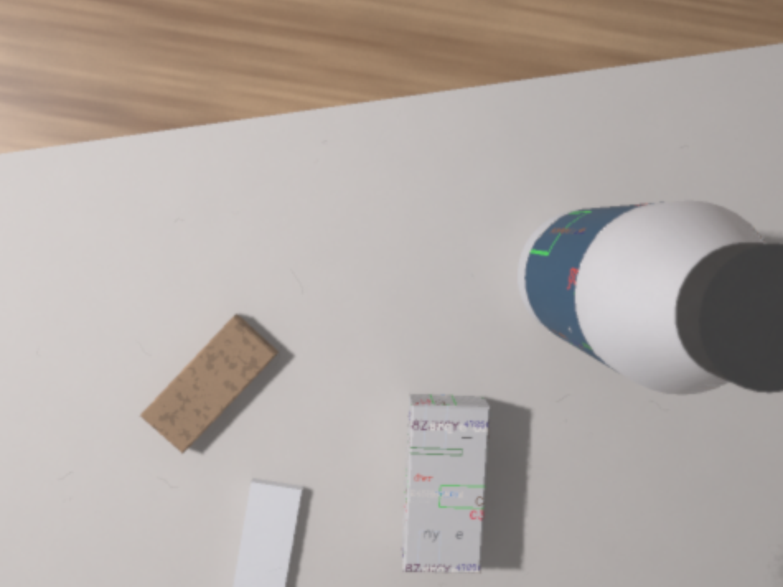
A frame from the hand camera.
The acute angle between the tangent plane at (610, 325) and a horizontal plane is 68 degrees.
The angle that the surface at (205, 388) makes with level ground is 0 degrees.
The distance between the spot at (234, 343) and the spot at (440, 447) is 3.3 inches.
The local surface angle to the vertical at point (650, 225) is 22 degrees.
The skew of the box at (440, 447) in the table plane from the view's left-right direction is 87 degrees.
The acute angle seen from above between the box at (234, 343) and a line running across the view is 46 degrees.
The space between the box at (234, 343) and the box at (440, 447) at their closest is 2.0 inches.
